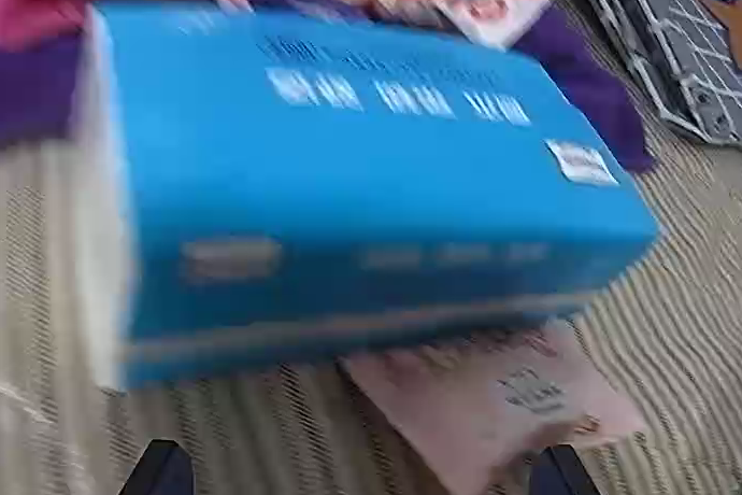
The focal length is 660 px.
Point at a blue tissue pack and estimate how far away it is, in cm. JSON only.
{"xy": [294, 187], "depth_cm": 13.2}
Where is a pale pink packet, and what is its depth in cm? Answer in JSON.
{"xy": [479, 400], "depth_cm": 17.5}
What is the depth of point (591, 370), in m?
0.207
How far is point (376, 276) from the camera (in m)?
0.150
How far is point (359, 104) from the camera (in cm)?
15.4
